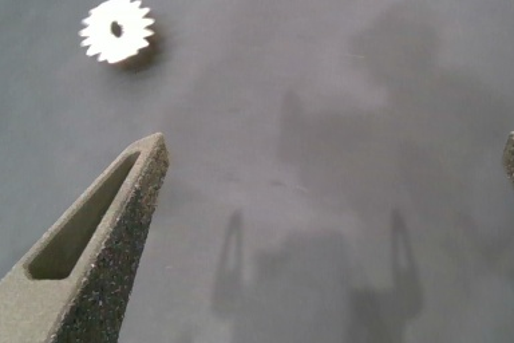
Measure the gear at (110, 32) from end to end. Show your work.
True span: about 4.5 cm
Opposite edges: (84, 46), (146, 15)
Span in the image = sqrt((146 - 84)^2 + (46 - 15)^2) = 69 px
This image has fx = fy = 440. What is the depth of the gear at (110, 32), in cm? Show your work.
Depth = focal length * true span / span in the image = 440 * 4.5 / 69 = 28.7 cm
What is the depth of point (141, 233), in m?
0.10
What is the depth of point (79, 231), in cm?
8.9
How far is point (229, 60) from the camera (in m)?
0.30
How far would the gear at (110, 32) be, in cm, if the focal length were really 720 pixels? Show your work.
Depth = focal length * true span / span in the image = 720 * 4.5 / 69 = 47.0 cm
